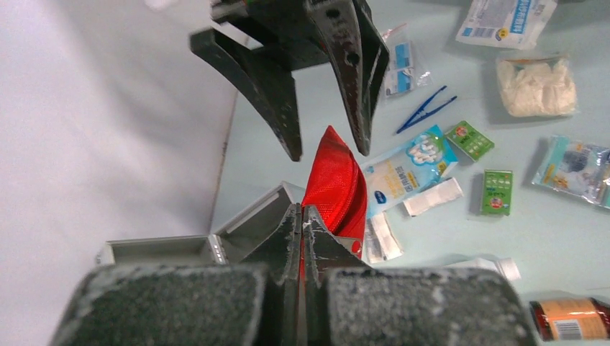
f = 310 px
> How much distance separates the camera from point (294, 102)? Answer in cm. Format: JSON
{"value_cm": 26.4}
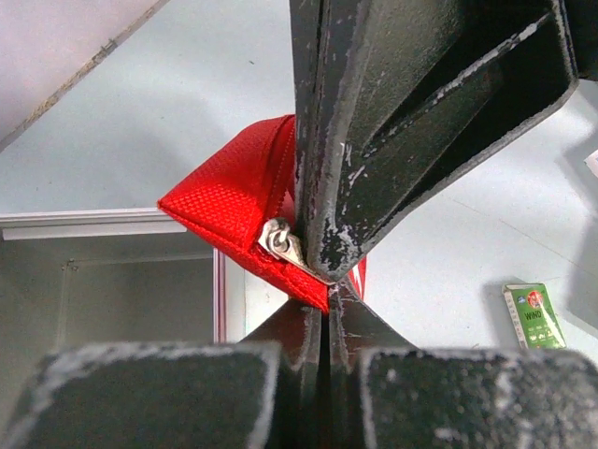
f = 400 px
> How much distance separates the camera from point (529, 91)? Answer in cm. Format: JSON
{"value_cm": 9.6}
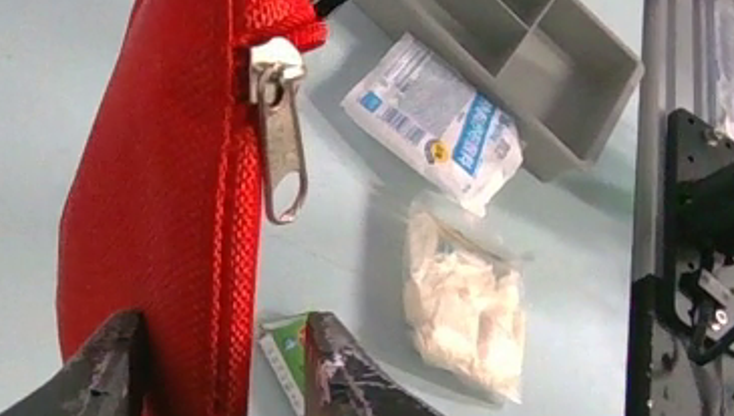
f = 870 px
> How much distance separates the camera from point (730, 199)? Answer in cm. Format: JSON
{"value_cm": 63.6}
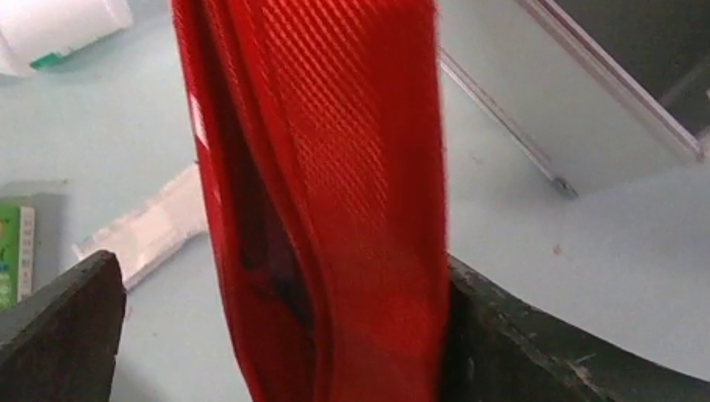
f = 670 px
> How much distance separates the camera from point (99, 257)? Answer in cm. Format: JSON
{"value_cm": 13.5}
